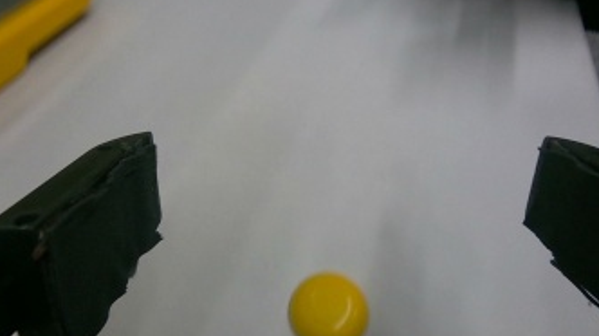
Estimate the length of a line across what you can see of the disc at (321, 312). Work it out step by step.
Physical size ≈ 3.0 cm
Edges: (287, 312), (368, 312)
Apparent size = 368 - 287 = 81 px
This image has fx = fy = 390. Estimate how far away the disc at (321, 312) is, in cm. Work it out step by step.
Depth = focal length * physical size / apparent size = 390 * 3.0 / 81 = 14.4 cm
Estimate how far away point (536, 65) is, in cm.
25.4
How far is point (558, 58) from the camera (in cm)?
25.9
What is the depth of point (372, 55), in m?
0.26
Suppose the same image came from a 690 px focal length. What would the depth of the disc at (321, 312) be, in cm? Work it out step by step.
Depth = focal length * physical size / apparent size = 690 * 3.0 / 81 = 25.6 cm
